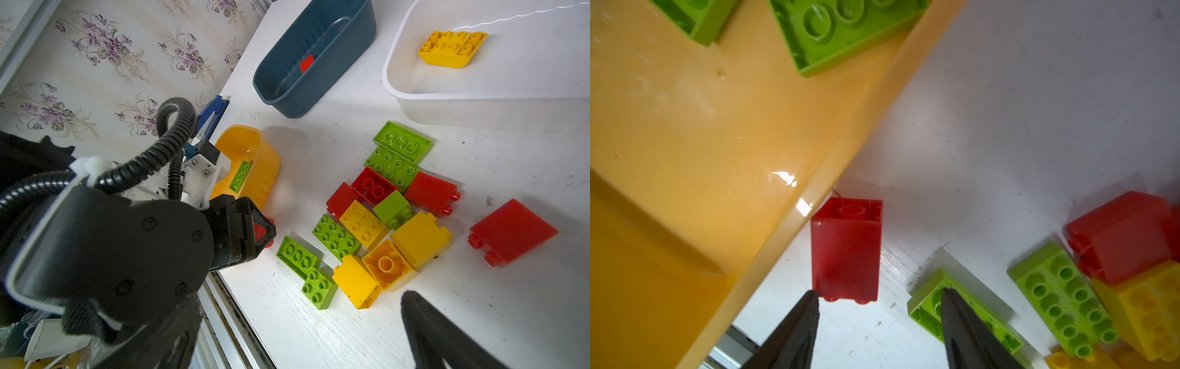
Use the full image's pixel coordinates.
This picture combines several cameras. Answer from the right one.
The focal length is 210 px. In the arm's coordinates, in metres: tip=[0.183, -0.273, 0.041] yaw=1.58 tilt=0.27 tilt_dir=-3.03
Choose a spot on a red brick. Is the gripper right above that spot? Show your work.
Red brick: at (847, 249)
Where the gripper would land: (880, 293)
Error right in the image: about -0.015 m
Error up in the image: about 0.021 m
Image right, in the arm's axes = (cos(yaw), sin(yaw)) = (cos(1.58), sin(1.58)) = (-0.009, 1.000)
Image up, in the arm's axes = (-sin(yaw), cos(yaw)) = (-1.000, -0.009)
Move = error right * image right + error up * image up = -0.015 * (-0.009, 1.000) + 0.021 * (-1.000, -0.009) = (-0.021, -0.015) m
New position = tip + move = (0.183, -0.273) + (-0.021, -0.015) = (0.162, -0.288) m
Length of the move = sqrt((-0.021)^2 + (-0.015)^2) = 0.026 m
Lined up (within 0.02 m)? 0.026 >= 0.02, so no
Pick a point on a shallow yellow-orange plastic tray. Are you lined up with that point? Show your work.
Shallow yellow-orange plastic tray: at (686, 144)
Where the gripper would land: (880, 293)
Error right in the image: about -0.109 m
Error up in the image: about 0.065 m
Image right, in the arm's axes = (cos(yaw), sin(yaw)) = (cos(1.58), sin(1.58)) = (-0.009, 1.000)
Image up, in the arm's axes = (-sin(yaw), cos(yaw)) = (-1.000, -0.009)
Move = error right * image right + error up * image up = -0.109 * (-0.009, 1.000) + 0.065 * (-1.000, -0.009) = (-0.064, -0.110) m
New position = tip + move = (0.183, -0.273) + (-0.064, -0.110) = (0.119, -0.383) m
Length of the move = sqrt((-0.064)^2 + (-0.110)^2) = 0.127 m
Lined up (within 0.02 m)? 0.127 >= 0.02, so no
